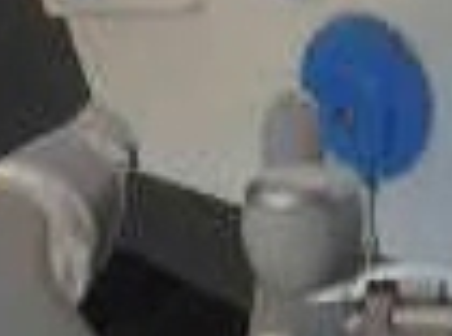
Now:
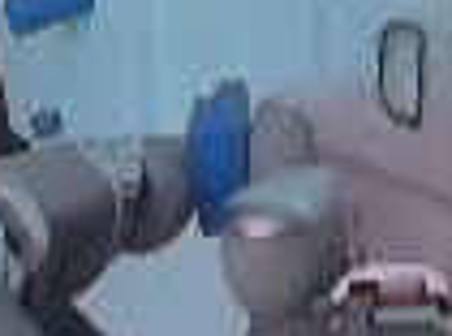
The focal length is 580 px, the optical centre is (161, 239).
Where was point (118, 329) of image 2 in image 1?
[176, 165]
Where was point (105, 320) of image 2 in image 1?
[162, 164]
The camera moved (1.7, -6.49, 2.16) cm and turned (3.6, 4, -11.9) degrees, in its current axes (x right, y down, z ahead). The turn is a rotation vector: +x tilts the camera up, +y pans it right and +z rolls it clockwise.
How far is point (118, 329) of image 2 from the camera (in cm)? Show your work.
Match in image 1: (176, 165)
Lens distortion: too large to triangulate
Depth by eye ≈ 38.9 cm
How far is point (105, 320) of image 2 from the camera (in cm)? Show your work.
Match in image 1: (162, 164)
Lens distortion: too large to triangulate
Depth by eye ≈ 40.1 cm
